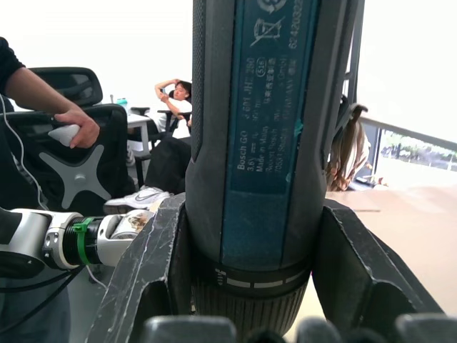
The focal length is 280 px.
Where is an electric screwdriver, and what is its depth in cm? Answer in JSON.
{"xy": [264, 124], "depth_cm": 6.0}
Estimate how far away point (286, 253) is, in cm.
7.1
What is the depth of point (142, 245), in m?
0.06
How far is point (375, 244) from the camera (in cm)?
6.4
